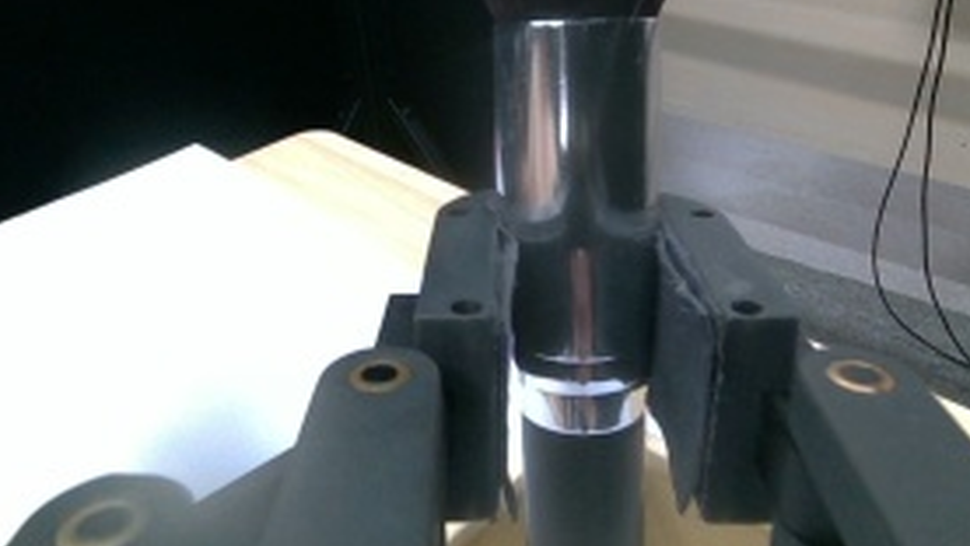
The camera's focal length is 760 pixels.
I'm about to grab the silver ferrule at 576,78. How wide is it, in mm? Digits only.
17

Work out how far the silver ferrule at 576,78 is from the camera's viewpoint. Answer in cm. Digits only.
8.1

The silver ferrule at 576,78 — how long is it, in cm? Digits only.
4.7

